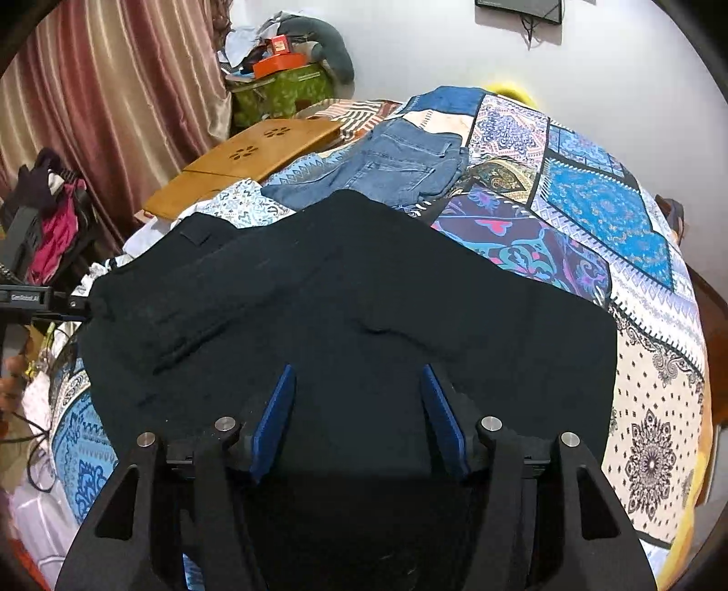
Report the depth value at the wooden lap table @ <246, 159>.
Options: 58.7 centimeters | 119.7 centimeters | 28.7 centimeters
58.7 centimeters
What distance separates point <477, 335> from the camera?
Options: 8.4 centimeters | 21.5 centimeters | 13.4 centimeters
13.4 centimeters
I'd like the distance from the camera to point <357, 434>.
Options: 10.6 centimeters | 17.4 centimeters | 28.5 centimeters | 46.8 centimeters
10.6 centimeters
Distance from the wooden lap table @ <246, 159> to point <543, 434>?
Options: 266.0 centimeters | 139.3 centimeters | 38.2 centimeters | 72.9 centimeters
72.9 centimeters
